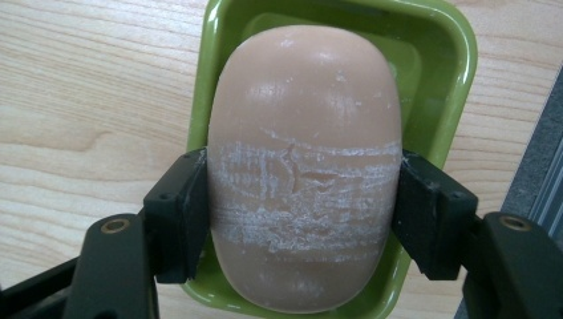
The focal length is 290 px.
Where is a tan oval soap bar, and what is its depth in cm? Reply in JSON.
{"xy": [303, 146], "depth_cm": 7.1}
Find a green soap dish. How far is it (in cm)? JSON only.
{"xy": [418, 29], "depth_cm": 10.8}
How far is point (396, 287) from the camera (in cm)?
11.3
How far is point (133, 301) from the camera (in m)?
0.047
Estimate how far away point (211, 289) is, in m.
0.122
